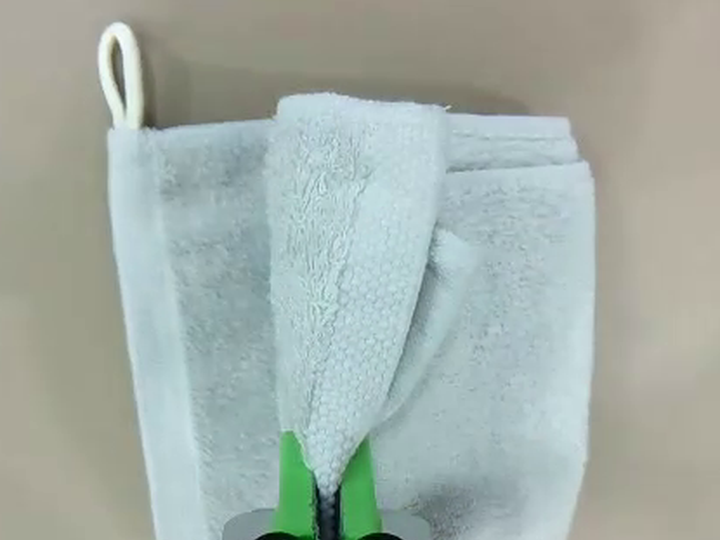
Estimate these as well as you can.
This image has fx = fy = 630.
Question: Based on this photo, what's the distance between the surface at x=120, y=429 and the surface at x=651, y=473?
A) 24.2 centimeters B) 16.5 centimeters
Answer: A) 24.2 centimeters

Question: Based on this photo, what's the distance between the surface at x=689, y=480 and the surface at x=189, y=327?
A) 25.2 centimeters B) 60.8 centimeters C) 94.5 centimeters D) 39.1 centimeters
Answer: A) 25.2 centimeters

Question: Based on this photo, what's the distance between the surface at x=233, y=271 and the surface at x=460, y=103?
A) 3.1 centimeters B) 5.6 centimeters C) 10.1 centimeters
Answer: C) 10.1 centimeters

Question: The surface at x=674, y=388 is how far from the camera?
A) 26.2 centimeters B) 13.6 centimeters C) 7.1 centimeters
Answer: A) 26.2 centimeters

Question: Does the camera see the surface at x=689, y=480 from a shorter distance than the surface at x=189, y=327?
A) No B) Yes
Answer: A) No

Question: Need the farther of the surface at x=651, y=473 and the surface at x=460, y=103 from the camera.
A) the surface at x=651, y=473 B) the surface at x=460, y=103
Answer: A) the surface at x=651, y=473

Question: The surface at x=233, y=271 is how far from the camera?
A) 13.8 centimeters B) 9.0 centimeters C) 21.2 centimeters
Answer: C) 21.2 centimeters

